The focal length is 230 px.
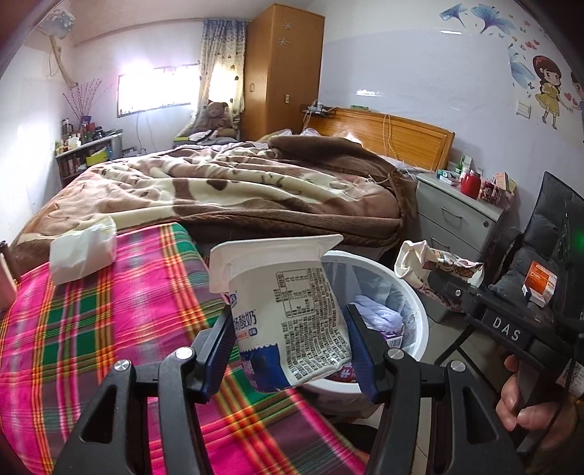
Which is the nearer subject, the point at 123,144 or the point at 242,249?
the point at 242,249

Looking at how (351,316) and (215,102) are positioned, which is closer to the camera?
(351,316)

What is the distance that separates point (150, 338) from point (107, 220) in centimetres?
25.8

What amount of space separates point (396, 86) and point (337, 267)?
151.4 cm

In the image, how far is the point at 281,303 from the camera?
0.314 ft

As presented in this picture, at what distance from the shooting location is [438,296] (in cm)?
15.3

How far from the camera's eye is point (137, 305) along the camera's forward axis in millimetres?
243

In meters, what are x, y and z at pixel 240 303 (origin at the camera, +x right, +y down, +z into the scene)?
(-0.021, 0.022, 0.094)

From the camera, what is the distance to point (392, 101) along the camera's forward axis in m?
1.178

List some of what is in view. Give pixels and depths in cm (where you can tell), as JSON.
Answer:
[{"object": "white trash bin", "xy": [419, 318], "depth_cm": 26.4}, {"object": "plaid cloth", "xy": [91, 322]}, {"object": "black chair", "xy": [548, 249]}, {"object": "brown blanket", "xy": [237, 190], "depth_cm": 67.4}, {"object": "wrapper", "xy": [438, 263], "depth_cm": 15.5}, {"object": "white tissue pack", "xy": [82, 251]}]

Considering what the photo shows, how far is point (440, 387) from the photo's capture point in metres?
0.058

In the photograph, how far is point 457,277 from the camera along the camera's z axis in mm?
151

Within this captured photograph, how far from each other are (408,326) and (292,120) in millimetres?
2051

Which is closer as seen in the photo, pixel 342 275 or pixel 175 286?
pixel 175 286

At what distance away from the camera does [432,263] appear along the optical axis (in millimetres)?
157

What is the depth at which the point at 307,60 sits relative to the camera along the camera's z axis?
1533 mm

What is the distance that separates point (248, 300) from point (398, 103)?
5.403ft

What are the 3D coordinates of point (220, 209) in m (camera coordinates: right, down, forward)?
(-0.181, -0.112, 0.573)
